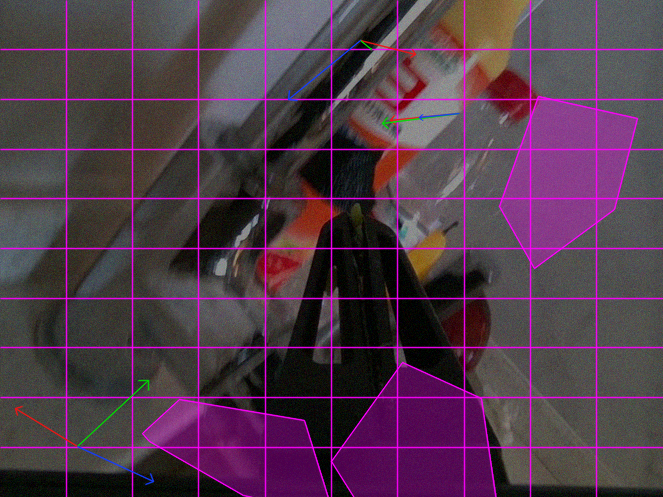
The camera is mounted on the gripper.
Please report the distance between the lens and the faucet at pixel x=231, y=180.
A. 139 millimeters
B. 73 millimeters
A
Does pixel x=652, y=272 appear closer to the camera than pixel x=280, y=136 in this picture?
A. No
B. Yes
A
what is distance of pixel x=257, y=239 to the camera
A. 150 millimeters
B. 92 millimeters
A
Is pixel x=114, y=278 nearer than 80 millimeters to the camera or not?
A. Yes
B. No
B
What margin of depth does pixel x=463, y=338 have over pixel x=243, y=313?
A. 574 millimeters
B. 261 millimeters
B
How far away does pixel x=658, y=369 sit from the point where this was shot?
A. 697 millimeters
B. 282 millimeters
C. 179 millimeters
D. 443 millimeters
D
